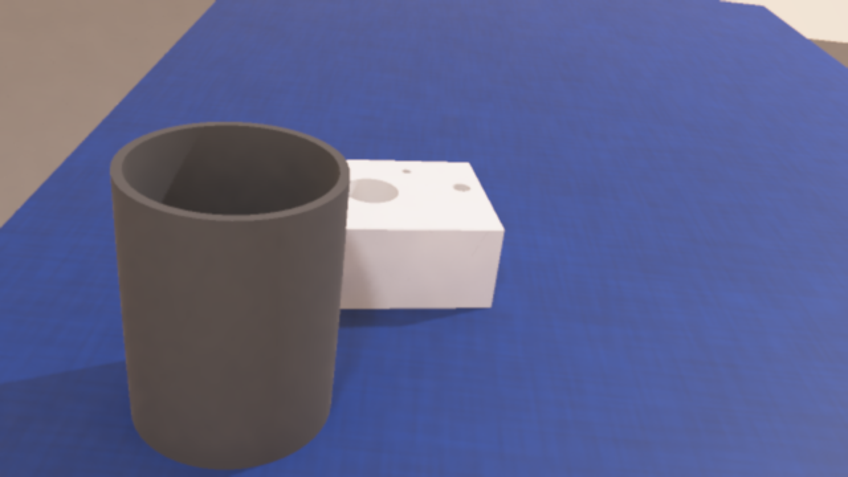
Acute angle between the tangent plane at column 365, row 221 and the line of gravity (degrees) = 89
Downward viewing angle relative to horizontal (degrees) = 29
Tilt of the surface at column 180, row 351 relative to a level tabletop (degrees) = 89
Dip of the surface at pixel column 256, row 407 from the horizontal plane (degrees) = 89
